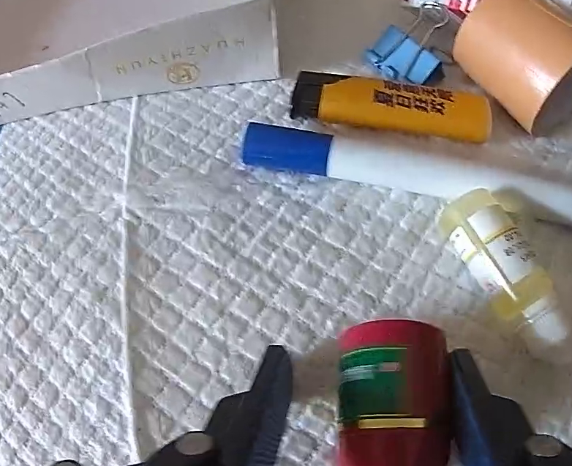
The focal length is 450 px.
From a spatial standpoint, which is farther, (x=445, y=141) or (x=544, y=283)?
(x=445, y=141)

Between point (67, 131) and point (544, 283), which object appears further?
point (67, 131)

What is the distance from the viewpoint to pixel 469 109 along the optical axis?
140mm

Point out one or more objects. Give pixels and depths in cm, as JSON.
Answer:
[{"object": "green label", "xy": [391, 410], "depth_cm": 9.2}, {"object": "yellow lighter", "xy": [393, 108], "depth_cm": 14.5}, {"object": "blue binder clip", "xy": [405, 50], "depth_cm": 16.2}, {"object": "tan tape roll", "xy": [529, 56], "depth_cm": 12.7}, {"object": "small yellow bottle", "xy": [499, 262], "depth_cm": 11.7}, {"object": "blue-capped white marker", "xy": [415, 171], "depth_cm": 13.6}]

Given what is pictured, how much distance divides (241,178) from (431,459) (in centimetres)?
9.9

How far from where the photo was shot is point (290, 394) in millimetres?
106

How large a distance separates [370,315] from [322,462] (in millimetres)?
41

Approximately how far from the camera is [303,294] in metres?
0.121

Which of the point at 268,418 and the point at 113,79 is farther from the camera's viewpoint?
the point at 113,79

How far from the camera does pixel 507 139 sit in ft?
0.491

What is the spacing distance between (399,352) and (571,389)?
0.180 ft

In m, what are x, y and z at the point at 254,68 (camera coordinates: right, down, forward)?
(-0.014, -0.062, 0.164)

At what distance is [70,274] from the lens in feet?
0.418

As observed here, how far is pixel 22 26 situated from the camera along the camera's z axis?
0.687ft

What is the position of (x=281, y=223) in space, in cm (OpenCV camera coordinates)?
(-0.1, -0.3, 13.3)

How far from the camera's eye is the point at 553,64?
0.398 feet

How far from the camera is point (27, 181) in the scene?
5.85 inches

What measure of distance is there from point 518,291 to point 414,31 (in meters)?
0.133
